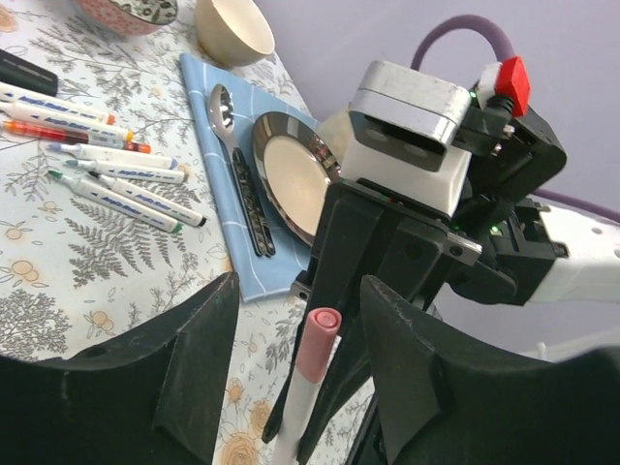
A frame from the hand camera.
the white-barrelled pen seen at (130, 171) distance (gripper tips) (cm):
24.9
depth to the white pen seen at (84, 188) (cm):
29.3
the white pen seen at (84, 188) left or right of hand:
left
